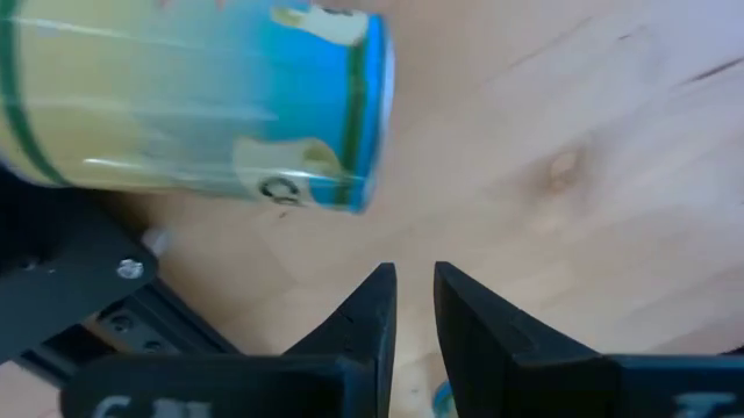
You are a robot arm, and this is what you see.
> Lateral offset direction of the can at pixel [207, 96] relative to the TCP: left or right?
left
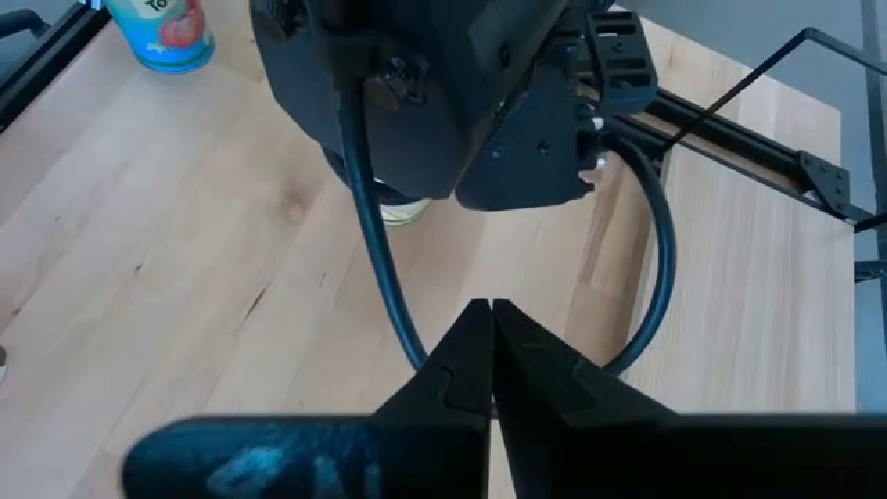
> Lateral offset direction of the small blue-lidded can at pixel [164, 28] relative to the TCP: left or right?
left
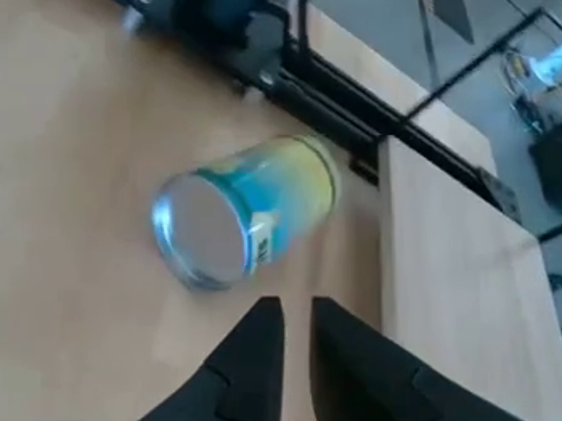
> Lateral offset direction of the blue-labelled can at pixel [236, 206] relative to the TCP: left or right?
left
